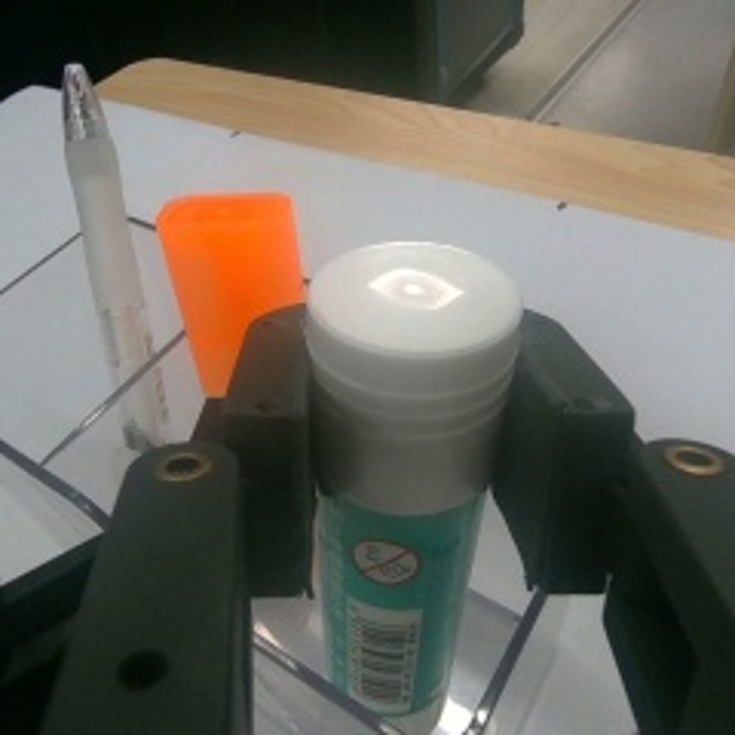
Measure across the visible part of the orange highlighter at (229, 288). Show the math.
Actual size: about 2.4 cm
Endpoints: (178, 303), (298, 268)
Size in pixels = sqrt((298 - 178)^2 + (303 - 268)^2) = 125 px
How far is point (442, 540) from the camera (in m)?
0.098
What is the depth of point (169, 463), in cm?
7.2
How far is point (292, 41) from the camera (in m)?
1.236
